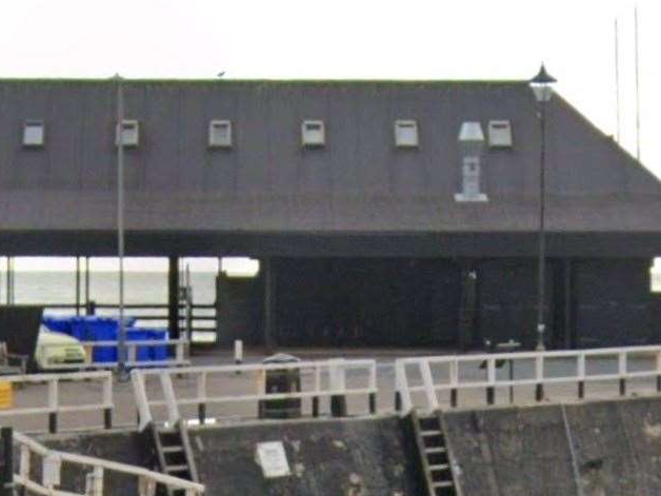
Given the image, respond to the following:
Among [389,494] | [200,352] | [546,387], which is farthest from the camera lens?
[200,352]

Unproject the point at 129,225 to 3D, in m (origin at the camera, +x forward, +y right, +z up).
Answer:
(50.37, -4.85, 0.54)

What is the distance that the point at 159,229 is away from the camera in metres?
50.4

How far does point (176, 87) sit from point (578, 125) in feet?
35.0

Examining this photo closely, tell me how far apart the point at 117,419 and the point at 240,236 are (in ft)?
56.0

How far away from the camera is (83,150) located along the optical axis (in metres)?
53.5

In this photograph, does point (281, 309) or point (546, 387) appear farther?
point (281, 309)

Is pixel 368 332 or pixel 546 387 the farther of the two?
pixel 368 332

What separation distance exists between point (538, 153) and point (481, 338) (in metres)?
5.64

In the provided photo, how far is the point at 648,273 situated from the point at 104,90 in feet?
49.2

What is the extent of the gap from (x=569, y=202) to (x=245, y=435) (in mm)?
23403

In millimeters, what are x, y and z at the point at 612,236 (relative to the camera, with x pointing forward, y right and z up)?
(50990, 6828, 278)

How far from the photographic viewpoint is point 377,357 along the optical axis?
48.8 m

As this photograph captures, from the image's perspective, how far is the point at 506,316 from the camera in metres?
51.4

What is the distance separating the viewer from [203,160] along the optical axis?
5372 centimetres

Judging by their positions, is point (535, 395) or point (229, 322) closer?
point (535, 395)

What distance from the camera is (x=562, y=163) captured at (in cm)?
5422

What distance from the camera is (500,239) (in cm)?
5035

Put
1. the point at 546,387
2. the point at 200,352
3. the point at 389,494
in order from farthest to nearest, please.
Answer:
the point at 200,352 > the point at 546,387 > the point at 389,494

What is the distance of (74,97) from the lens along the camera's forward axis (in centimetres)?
5512

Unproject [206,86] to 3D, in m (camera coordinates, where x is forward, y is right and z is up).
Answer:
(55.94, -3.31, 4.31)

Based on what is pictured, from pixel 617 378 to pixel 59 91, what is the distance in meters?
23.2

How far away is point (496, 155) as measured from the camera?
53.9m
